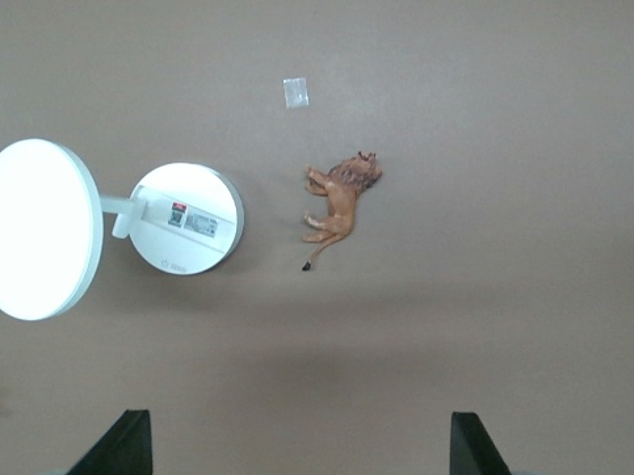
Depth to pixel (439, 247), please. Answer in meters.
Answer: About 0.559 m
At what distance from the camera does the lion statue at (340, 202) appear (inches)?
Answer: About 21.2 in
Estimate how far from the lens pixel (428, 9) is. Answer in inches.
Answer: About 21.0 in
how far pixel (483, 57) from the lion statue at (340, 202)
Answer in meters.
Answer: About 0.219 m
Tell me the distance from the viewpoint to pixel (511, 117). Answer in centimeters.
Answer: About 53.9 cm
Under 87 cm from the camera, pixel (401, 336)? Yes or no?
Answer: Yes
